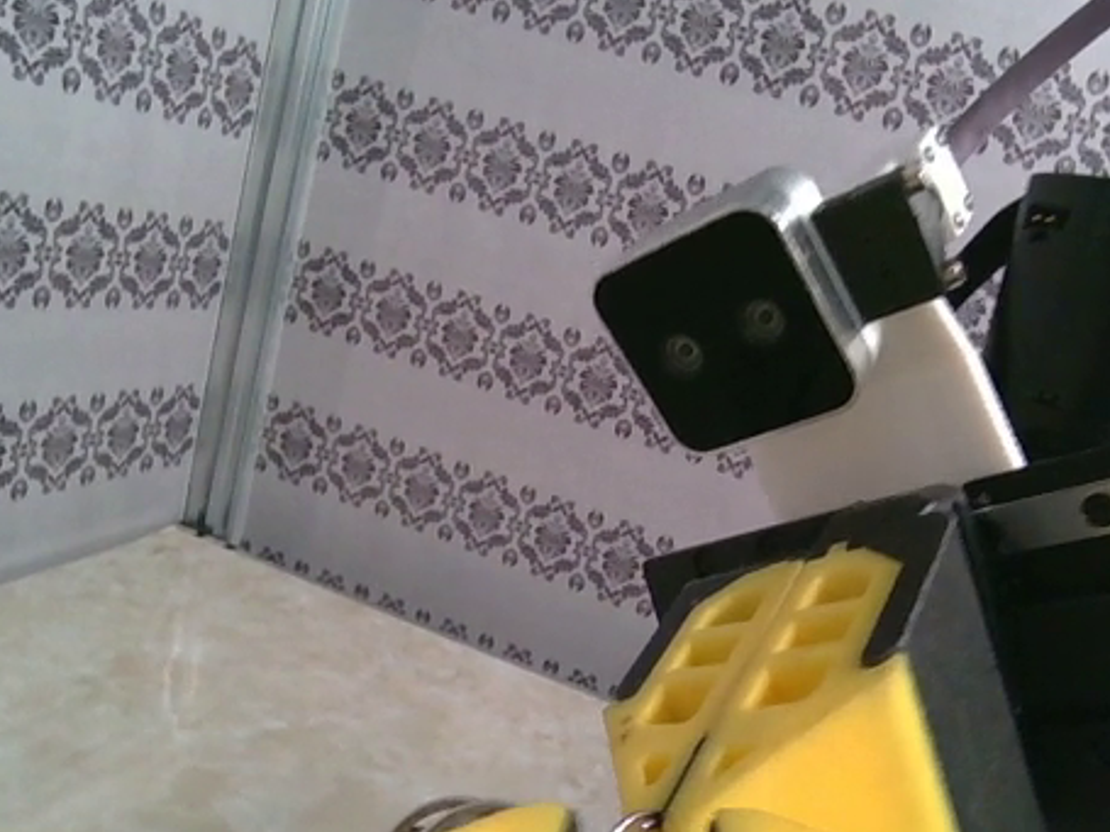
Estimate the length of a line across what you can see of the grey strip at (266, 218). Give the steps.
Actual size ≈ 4.4 cm
Edge pixels: (240, 213), (298, 225)
Apparent size = √((298 − 240)² + (225 − 213)²) = 59 px
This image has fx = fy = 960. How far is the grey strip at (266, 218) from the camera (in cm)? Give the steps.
Distance from the camera = focal length × actual size / apparent size = 960 × 4.4 / 59 = 71.6 cm
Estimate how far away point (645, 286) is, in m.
0.175
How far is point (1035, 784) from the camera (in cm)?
16.5
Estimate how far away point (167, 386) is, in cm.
75.1
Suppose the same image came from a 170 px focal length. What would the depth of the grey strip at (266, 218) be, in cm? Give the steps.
Distance from the camera = focal length × actual size / apparent size = 170 × 4.4 / 59 = 12.7 cm
